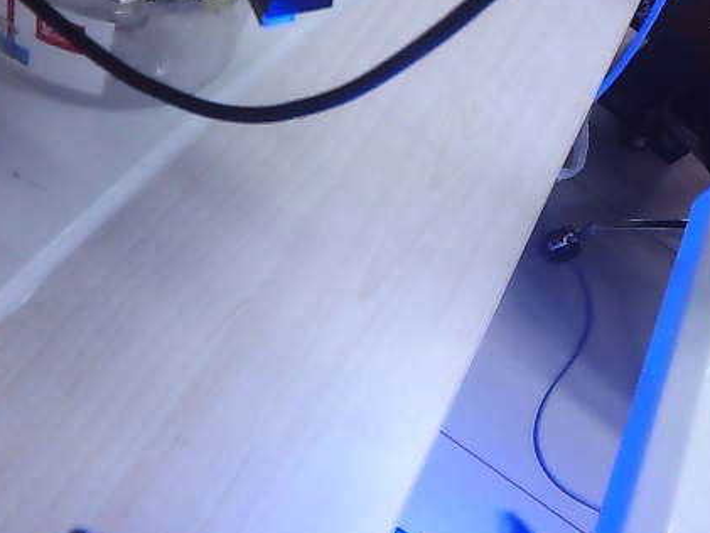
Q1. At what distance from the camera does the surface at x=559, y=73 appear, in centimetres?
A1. around 44.5 centimetres

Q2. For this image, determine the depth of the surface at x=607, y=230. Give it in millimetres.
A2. around 1524 millimetres

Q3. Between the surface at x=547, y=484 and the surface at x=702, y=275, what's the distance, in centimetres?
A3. around 92.1 centimetres

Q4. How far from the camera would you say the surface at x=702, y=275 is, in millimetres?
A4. around 417 millimetres

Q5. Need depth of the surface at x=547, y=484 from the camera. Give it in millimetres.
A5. around 1260 millimetres

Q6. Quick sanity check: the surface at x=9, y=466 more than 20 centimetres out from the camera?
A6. yes

